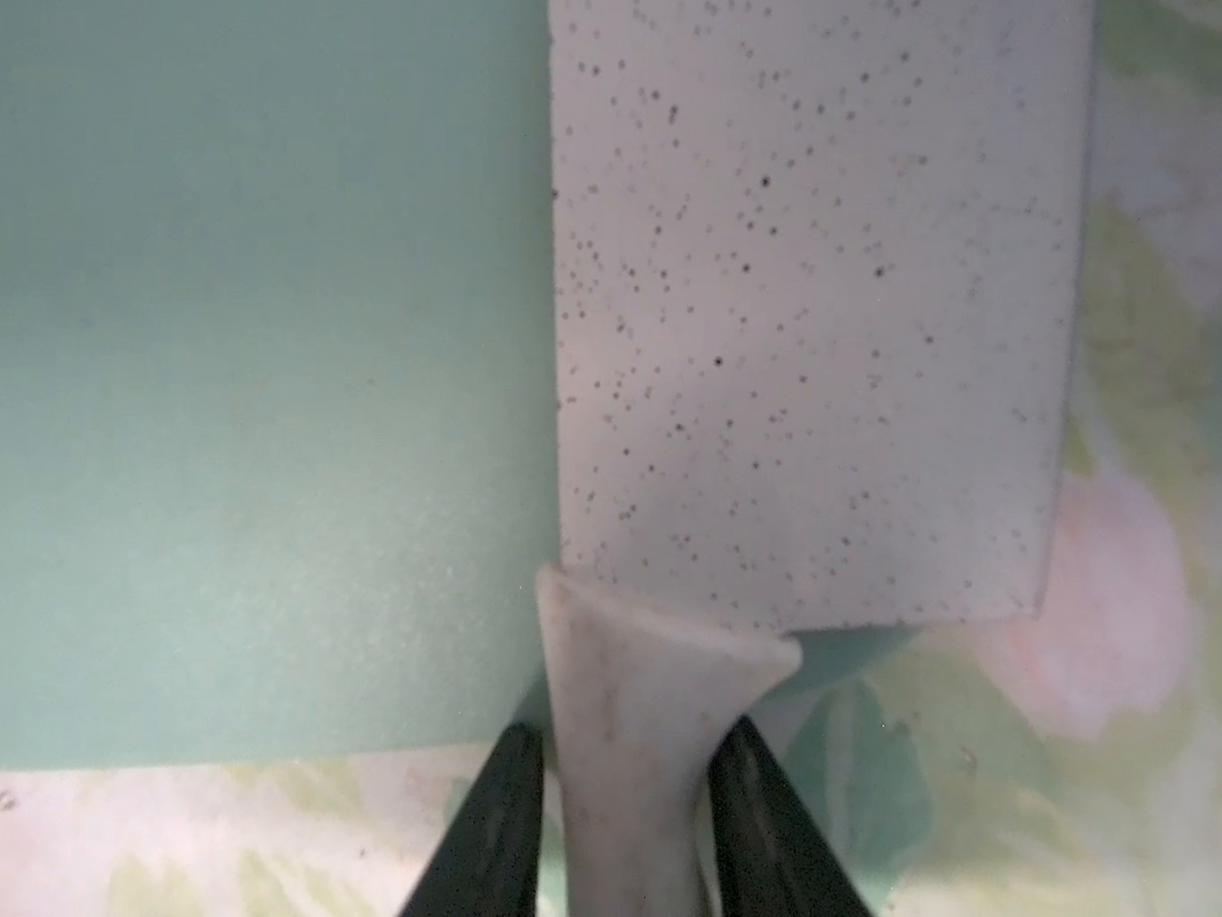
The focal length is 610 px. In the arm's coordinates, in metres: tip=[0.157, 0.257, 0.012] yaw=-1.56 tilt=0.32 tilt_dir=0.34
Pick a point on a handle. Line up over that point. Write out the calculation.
Handle: pixel (629, 726)
Spot straight below the gripper: (635, 736)
Offset right in the image ≈ -0.001 m
Offset up in the image ≈ 0.011 m
Image right, in the arm's axes = (cos(yaw), sin(yaw)) = (cos(-1.56), sin(-1.56)) = (0.011, -1.000)
Image up, in the arm's axes = (-sin(yaw), cos(yaw)) = (1.000, 0.011)
Move = offset right · image right + offset up · image up = -0.001 · (0.011, -1.000) + 0.011 · (1.000, 0.011) = (0.011, 0.001) m
Goal = tip + move = (0.157, 0.257) + (0.011, 0.001) = (0.168, 0.258) m
Length of the move = √(0.011² + 0.001²) = 0.011 m
Lined up before the move (within 0.02 m)? 0.011 < 0.02, so yes
